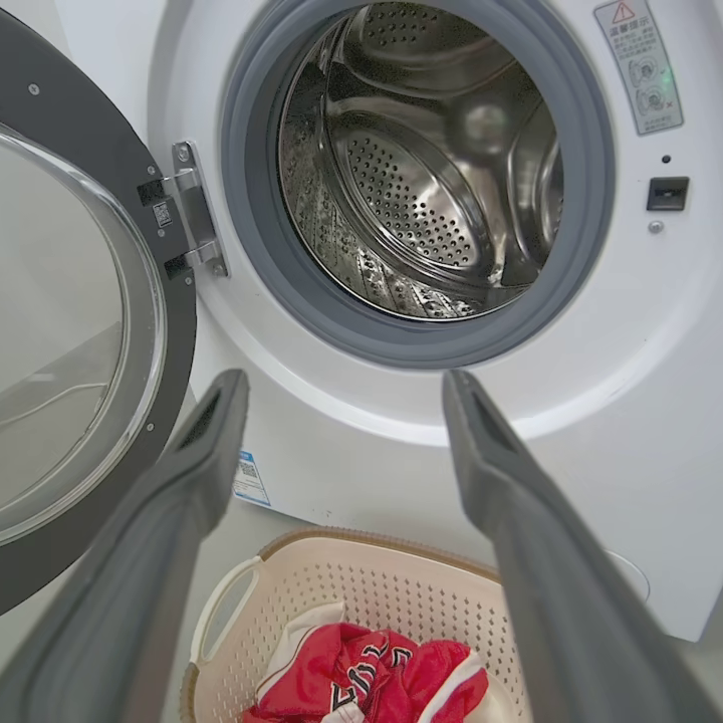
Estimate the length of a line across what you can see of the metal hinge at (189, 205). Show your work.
Actual size: about 12.2 cm
Endpoints: (173, 144), (206, 264)
Apparent size = sqrt((206 - 173)^2 + (264 - 144)^2) = 124 px
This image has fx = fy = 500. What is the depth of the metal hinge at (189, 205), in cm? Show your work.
Distance = focal length * actual size / apparent size = 500 * 12.2 / 124 = 49.2 cm
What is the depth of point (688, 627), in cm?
49.0
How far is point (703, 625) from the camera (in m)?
0.484
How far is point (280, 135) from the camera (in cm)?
48.6
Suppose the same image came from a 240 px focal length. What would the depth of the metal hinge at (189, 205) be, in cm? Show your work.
Distance = focal length * actual size / apparent size = 240 * 12.2 / 124 = 23.6 cm
